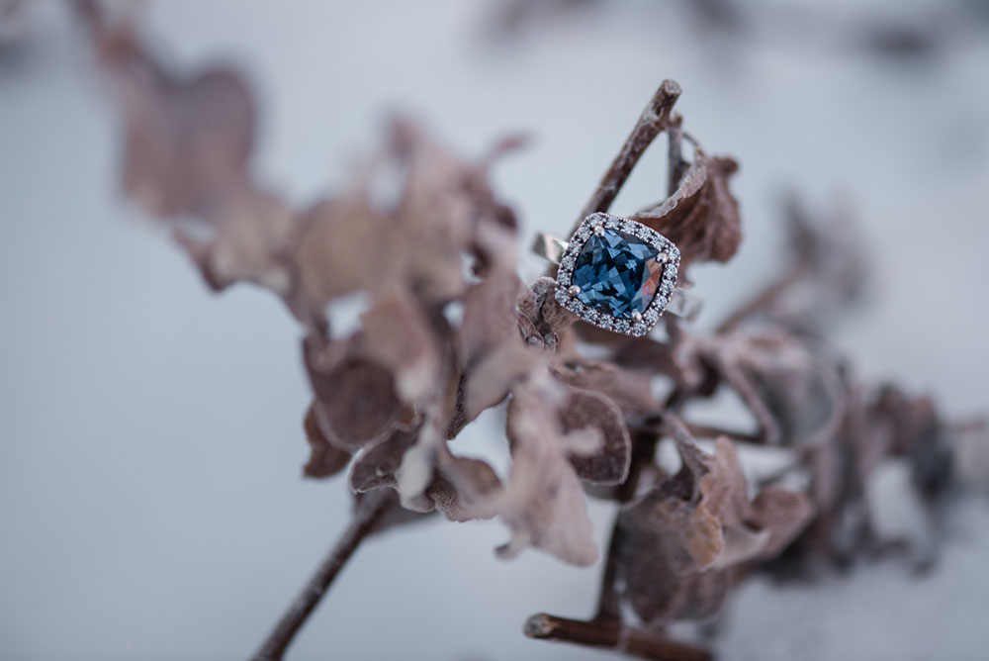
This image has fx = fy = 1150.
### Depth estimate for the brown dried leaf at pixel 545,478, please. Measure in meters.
0.094 meters

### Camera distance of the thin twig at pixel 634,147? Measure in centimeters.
11.1 centimeters

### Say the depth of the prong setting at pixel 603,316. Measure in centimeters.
10.6 centimeters

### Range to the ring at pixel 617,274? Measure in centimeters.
10.5 centimeters

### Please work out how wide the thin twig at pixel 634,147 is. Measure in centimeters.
0.2 centimeters

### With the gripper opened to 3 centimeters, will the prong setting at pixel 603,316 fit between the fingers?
yes

